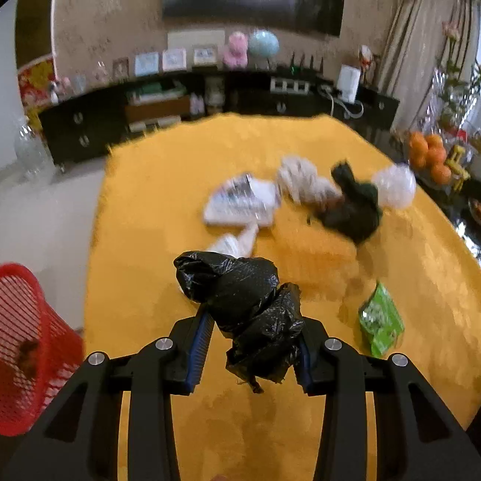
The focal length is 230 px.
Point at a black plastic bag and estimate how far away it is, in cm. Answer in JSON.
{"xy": [253, 313], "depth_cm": 9.3}
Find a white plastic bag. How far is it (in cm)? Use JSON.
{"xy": [395, 182], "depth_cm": 25.1}
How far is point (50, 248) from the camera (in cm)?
65.4
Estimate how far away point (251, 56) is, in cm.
97.2
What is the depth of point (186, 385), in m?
0.063
